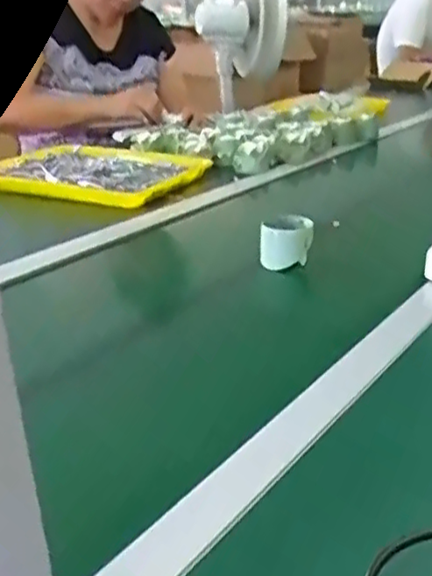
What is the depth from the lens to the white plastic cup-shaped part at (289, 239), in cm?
84.9
